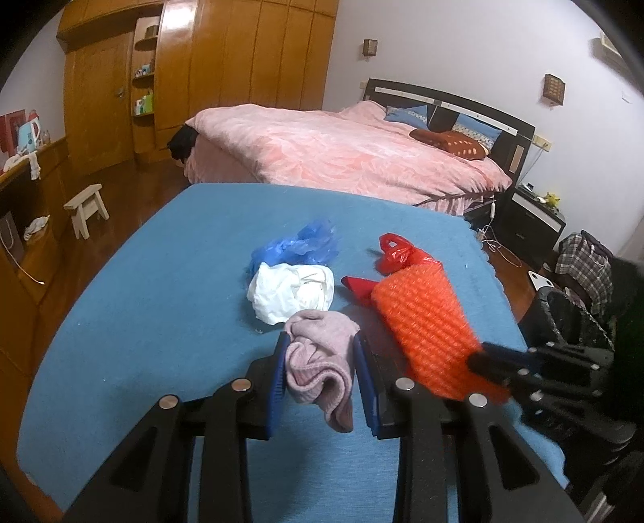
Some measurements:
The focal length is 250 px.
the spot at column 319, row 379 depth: 9.4 cm
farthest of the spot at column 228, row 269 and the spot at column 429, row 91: The spot at column 429, row 91
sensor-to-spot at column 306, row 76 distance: 252.1 cm
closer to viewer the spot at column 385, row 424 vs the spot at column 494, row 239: The spot at column 385, row 424
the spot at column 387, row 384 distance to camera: 8.0 cm
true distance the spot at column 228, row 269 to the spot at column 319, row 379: 21.0 cm
